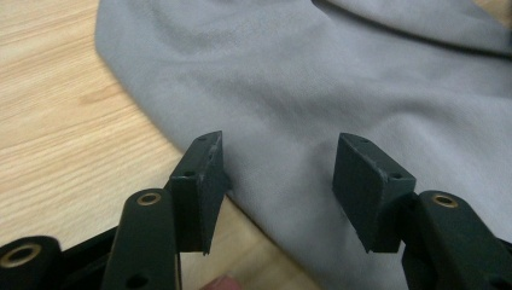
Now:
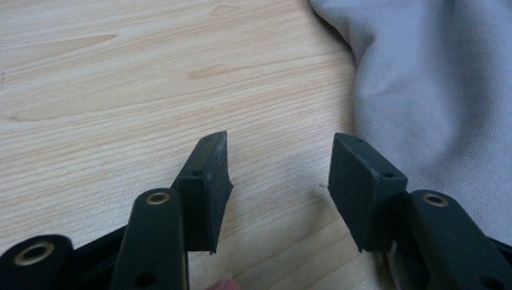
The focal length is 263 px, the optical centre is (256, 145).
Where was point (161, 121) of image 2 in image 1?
[45, 163]
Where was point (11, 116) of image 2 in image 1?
out of view
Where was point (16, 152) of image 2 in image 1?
out of view
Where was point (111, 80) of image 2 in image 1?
out of view
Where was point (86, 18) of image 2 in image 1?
out of view
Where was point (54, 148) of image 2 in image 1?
out of view
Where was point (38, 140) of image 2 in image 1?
out of view
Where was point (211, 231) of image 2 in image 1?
on the gripper
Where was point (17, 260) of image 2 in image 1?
on the gripper
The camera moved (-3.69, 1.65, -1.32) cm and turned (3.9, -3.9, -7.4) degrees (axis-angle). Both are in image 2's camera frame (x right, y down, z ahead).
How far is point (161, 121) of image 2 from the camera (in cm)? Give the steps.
Match in image 1: (45, 163)
Lens distortion: small
Corrected for the turn = (45, 163) rotated by (-3.9, 3.9, 7.4) degrees = (71, 155)
Disparity in x = 71 - 161 = -90 px
Pixels from centre = 71 - 256 = -185 px
Depth = (focal length * move right - pixels from centre * move ahead) / disparity = (263 * (-3.69) - (-185) * (-1.32)) / (-90) = (-970.47 - 244.2) / (-90) = -1214.67 / (-90) = 13.5 cm
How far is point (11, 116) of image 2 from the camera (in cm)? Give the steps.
Match in image 1: out of view, so can't triangulate
Depth by eye ≈ 13.2 cm
